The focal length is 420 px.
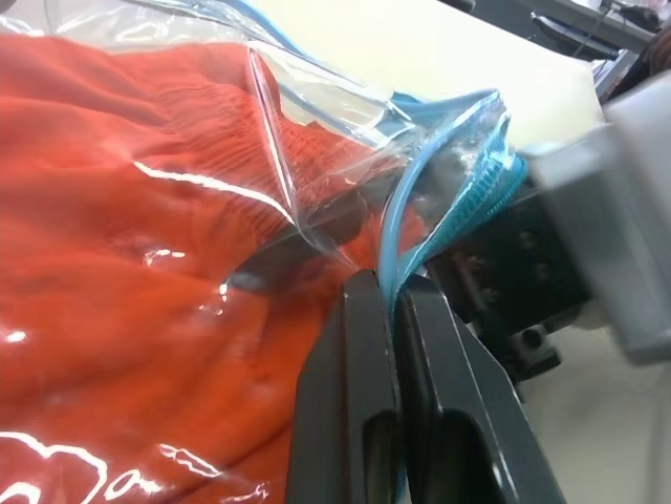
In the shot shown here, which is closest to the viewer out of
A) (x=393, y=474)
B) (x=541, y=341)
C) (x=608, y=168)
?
(x=393, y=474)

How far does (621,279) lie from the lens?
3.39 inches

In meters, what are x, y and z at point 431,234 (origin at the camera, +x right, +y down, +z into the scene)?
(0.020, -0.004, 0.085)

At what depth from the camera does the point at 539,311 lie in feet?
0.389

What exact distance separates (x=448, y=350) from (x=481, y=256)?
60mm

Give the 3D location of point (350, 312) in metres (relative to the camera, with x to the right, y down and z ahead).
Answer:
(0.003, 0.010, 0.071)

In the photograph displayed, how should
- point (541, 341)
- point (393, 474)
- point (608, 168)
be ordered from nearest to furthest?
1. point (393, 474)
2. point (608, 168)
3. point (541, 341)

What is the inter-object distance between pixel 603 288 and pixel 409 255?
0.145ft

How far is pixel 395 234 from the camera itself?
0.085 meters

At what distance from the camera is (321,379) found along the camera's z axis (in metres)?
0.064

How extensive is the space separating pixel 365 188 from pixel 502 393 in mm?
63

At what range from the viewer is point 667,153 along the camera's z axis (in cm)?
7.6

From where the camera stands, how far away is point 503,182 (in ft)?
0.312

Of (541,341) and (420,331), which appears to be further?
(541,341)

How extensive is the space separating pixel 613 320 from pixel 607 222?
0.073 ft

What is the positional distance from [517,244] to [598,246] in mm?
27

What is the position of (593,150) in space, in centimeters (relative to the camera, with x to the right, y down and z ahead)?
(5.3, -2.1, 8.4)

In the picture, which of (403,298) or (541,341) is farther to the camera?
(541,341)

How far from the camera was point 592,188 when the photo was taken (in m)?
0.085

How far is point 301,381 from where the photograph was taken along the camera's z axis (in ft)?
0.209

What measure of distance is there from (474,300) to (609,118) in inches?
2.36

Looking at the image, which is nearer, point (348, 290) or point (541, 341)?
point (348, 290)

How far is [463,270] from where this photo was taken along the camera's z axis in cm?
12.2
